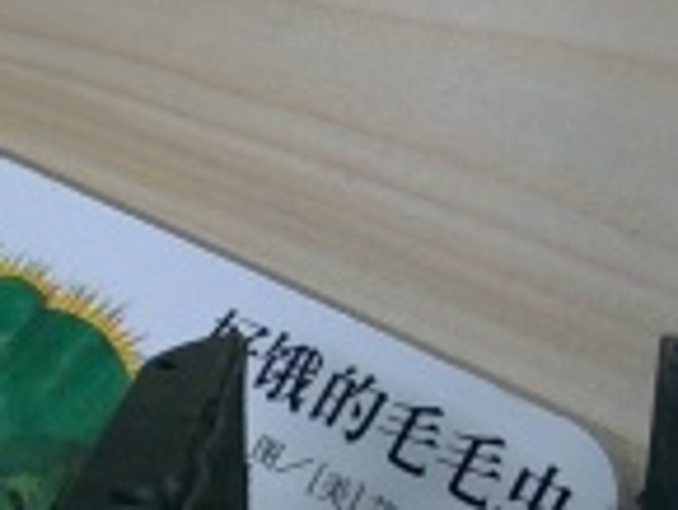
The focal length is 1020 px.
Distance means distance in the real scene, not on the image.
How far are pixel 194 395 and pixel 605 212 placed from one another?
0.071m

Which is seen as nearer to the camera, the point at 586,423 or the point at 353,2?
the point at 586,423

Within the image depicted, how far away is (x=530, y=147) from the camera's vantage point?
0.145m

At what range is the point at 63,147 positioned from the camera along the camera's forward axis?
181 millimetres

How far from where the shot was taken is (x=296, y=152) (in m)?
0.160

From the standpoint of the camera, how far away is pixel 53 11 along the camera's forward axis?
19.7cm

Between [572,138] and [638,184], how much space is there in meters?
0.012

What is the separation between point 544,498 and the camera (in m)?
0.110

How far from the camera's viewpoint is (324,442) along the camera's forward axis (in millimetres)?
123

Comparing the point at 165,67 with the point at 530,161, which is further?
the point at 165,67

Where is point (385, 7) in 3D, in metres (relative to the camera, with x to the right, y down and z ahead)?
(0.008, -0.039, 0.166)

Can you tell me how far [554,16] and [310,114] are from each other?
0.130 feet

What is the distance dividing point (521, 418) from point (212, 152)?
7.5 cm

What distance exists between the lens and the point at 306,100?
164 millimetres

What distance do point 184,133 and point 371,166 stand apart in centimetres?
3.6

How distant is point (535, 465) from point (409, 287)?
38 mm

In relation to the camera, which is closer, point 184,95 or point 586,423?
point 586,423

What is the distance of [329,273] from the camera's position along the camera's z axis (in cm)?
14.8

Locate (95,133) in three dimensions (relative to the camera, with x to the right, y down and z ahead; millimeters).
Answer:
(-42, -21, 179)

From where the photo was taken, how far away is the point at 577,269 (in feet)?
0.439

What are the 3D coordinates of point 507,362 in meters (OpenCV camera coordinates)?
(0.022, 0.014, 0.132)
